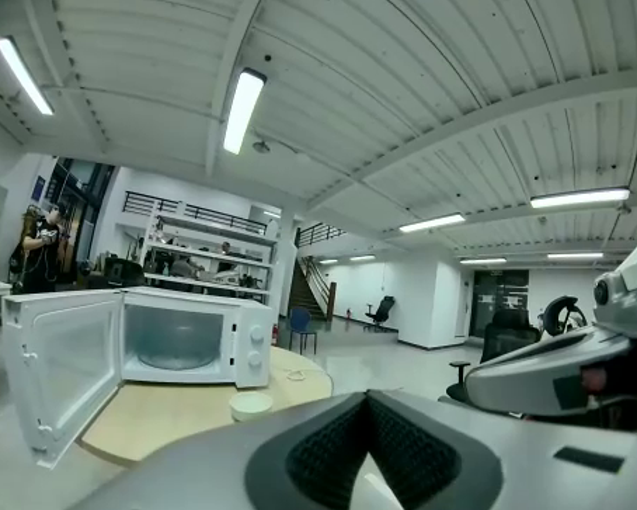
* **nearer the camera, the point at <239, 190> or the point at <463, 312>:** The point at <239, 190>.
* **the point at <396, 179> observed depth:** 2.98 metres.
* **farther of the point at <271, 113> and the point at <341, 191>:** The point at <341, 191>.
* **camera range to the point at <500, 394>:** 0.08 metres.
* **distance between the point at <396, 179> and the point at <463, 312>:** 4.36 metres.
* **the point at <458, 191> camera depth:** 2.81 metres.
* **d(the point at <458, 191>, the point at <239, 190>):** 3.62 metres.
